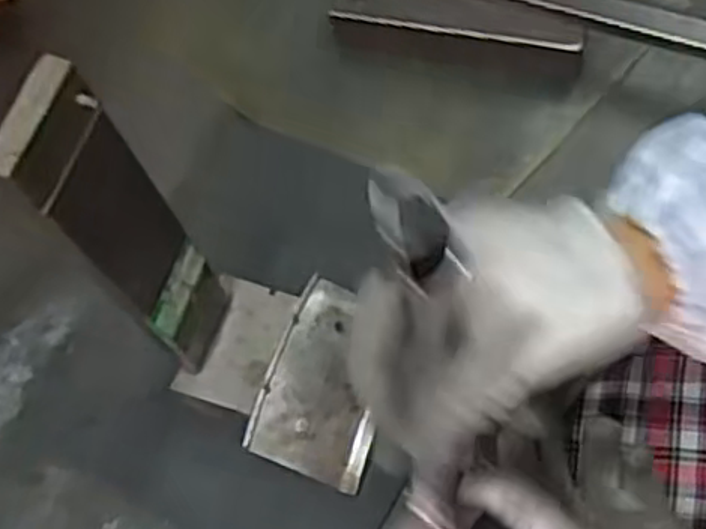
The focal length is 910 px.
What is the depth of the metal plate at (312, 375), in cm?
43.6
